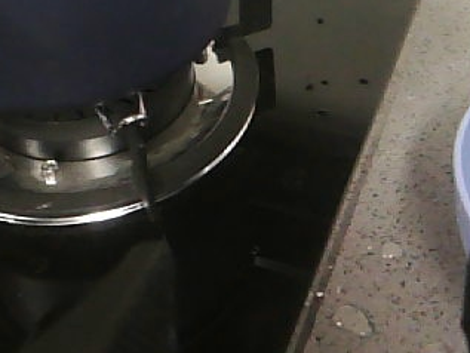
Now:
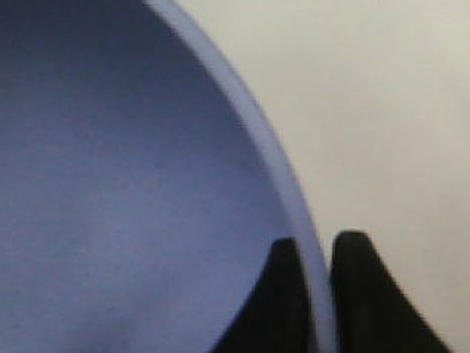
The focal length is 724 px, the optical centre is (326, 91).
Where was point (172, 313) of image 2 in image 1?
out of view
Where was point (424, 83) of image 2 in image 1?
out of view
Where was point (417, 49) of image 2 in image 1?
out of view
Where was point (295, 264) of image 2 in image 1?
on the gripper
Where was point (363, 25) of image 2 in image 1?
out of view
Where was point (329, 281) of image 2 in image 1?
on the gripper
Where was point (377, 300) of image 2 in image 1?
on the gripper
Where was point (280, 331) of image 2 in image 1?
on the gripper
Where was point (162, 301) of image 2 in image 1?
out of view
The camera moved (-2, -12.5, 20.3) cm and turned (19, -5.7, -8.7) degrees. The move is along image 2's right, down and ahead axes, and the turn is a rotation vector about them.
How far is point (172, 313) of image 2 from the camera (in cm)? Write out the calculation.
Match in image 1: out of view, so can't triangulate
Depth ≈ 14.5 cm
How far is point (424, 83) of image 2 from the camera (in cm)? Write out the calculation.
Match in image 1: out of view, so can't triangulate
Depth ≈ 34.6 cm
